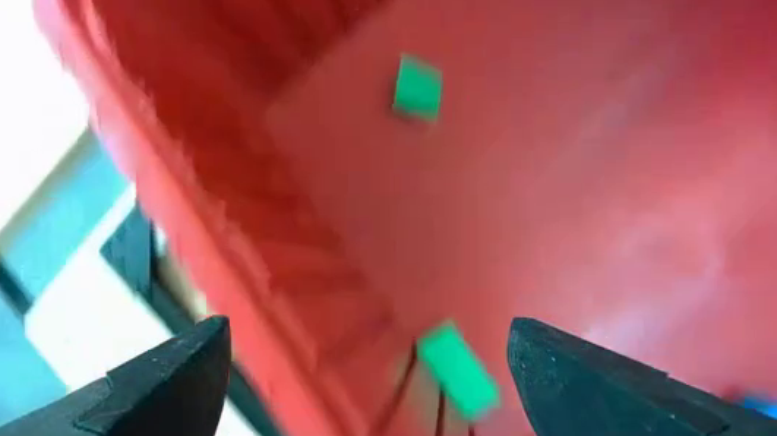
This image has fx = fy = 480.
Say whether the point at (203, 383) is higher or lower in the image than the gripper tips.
Lower

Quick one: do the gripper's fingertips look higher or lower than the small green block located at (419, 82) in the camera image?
Lower

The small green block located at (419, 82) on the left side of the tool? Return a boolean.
False

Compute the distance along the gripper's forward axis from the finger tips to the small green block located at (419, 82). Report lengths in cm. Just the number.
28.4

